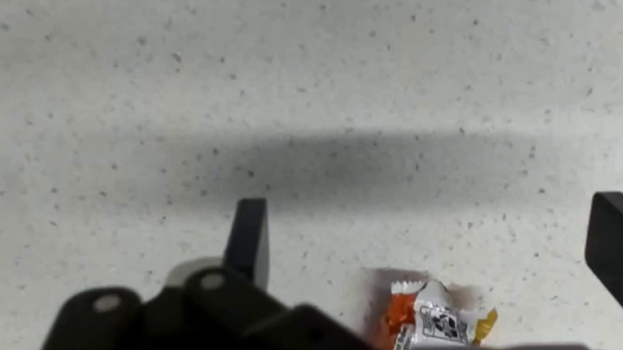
Q: I need the actual distance from point (114, 340) to point (268, 174), not the on-screen one.
a) 18.1 cm
b) 12.8 cm
c) 9.1 cm
A: b
Q: Which lies at a shorter distance from the camera: point (114, 340) or point (268, 174)?
a) point (268, 174)
b) point (114, 340)
A: b
Q: Which object, point (581, 64) or point (457, 335), has more distance to the camera?
a) point (581, 64)
b) point (457, 335)
A: b
Q: What's the depth of point (229, 169) in this frame?
a) 22.1 cm
b) 6.9 cm
c) 10.2 cm
d) 15.0 cm
A: a
Q: I'd like to know the distance between point (229, 169) and point (457, 335).
a) 12.1 cm
b) 26.5 cm
A: a
Q: What's the camera depth reading for point (238, 181)?
a) 5.9 cm
b) 11.5 cm
c) 22.5 cm
A: c
